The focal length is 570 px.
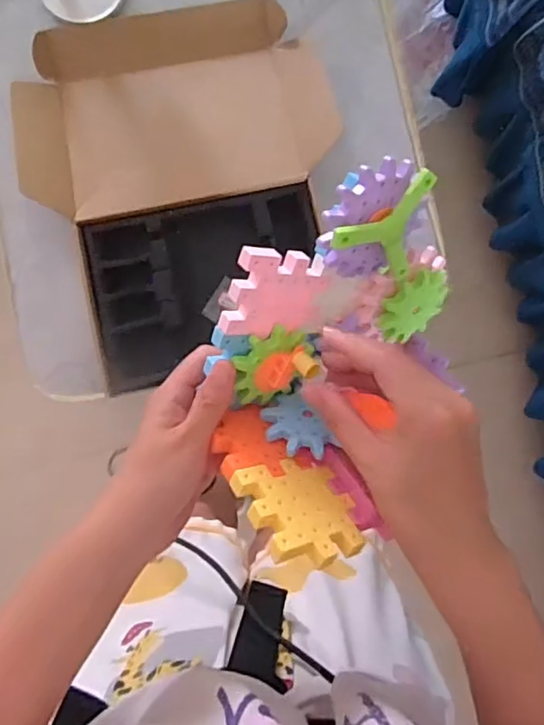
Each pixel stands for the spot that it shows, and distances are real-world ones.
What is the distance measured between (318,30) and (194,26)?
21.1cm

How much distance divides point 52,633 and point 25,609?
1.9 cm

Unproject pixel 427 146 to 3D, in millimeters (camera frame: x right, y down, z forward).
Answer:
(386, -537, 1346)

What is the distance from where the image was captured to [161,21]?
33.20 inches

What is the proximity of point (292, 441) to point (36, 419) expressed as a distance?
1.175 metres

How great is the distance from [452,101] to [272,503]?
1200mm

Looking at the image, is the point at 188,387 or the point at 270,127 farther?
the point at 270,127

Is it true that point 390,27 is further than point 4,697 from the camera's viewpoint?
Yes

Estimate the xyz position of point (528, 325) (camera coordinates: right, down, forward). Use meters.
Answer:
(0.569, -0.086, 1.252)

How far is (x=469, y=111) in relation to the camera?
119.2 cm

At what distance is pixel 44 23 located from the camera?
859 mm

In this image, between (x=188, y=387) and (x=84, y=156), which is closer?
(x=188, y=387)

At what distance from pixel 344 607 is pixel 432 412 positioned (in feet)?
1.013

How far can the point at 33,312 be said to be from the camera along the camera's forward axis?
0.916 metres

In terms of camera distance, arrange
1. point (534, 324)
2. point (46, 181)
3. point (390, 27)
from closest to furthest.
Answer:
1. point (46, 181)
2. point (390, 27)
3. point (534, 324)

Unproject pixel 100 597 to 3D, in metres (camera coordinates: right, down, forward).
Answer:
(-0.095, 0.127, 0.347)

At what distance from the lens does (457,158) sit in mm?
1293

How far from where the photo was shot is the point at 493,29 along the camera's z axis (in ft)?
3.383

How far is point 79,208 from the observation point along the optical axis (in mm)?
837

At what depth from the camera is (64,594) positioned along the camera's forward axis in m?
0.337

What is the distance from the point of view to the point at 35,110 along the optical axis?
0.837 metres

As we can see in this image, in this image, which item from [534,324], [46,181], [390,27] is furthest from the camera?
[534,324]

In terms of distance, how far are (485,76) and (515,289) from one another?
0.471m
